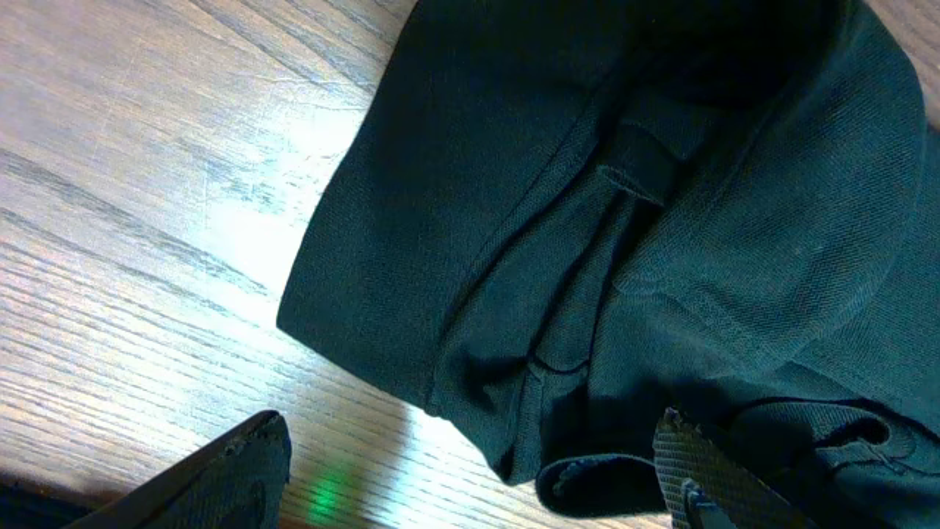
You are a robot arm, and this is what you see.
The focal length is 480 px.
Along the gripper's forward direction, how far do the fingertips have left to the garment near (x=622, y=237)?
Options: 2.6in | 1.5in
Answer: 2.6in
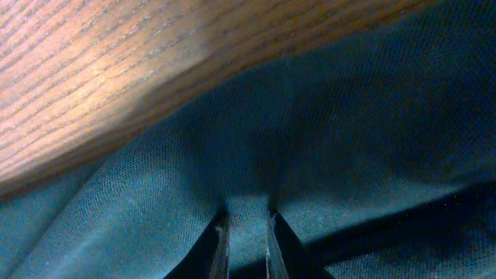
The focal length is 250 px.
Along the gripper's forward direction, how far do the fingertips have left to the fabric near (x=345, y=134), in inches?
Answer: 0.4in.
